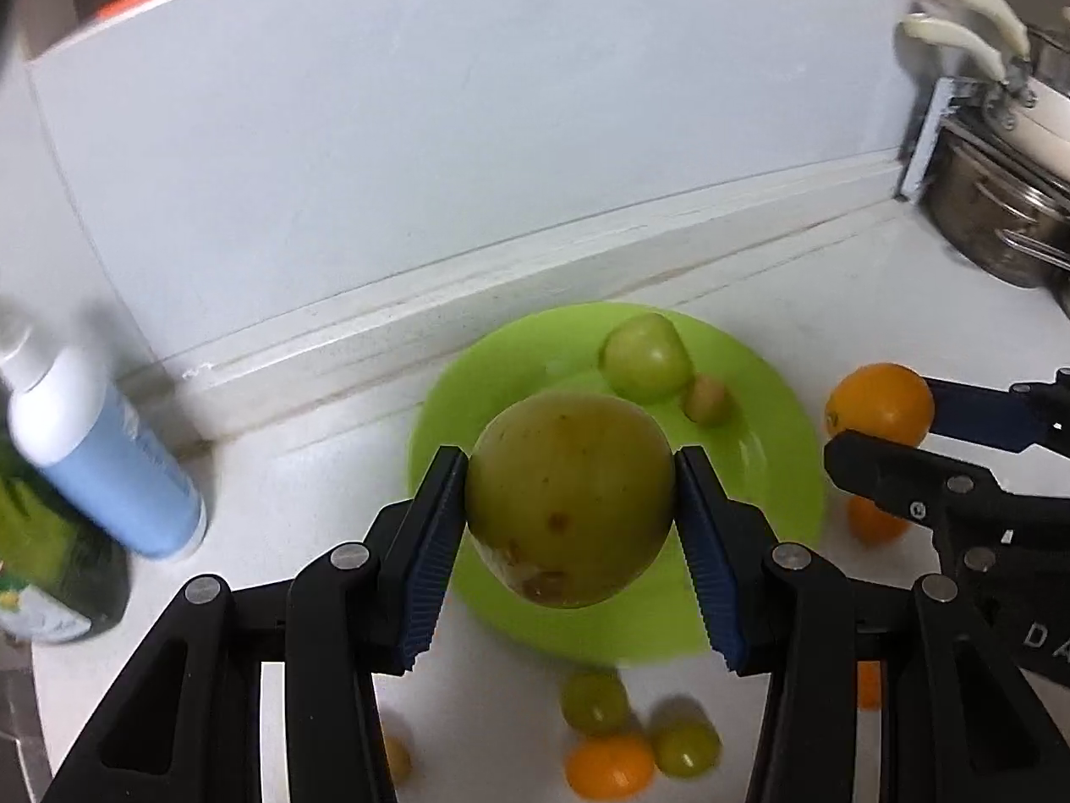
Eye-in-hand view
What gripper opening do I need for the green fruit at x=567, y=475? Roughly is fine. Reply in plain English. I'd say 4cm.
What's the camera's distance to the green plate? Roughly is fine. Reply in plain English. Approximately 27cm.
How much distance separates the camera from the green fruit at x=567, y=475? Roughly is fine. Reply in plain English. Roughly 10cm.
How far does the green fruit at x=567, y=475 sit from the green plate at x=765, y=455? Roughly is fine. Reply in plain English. I'd say 21cm.
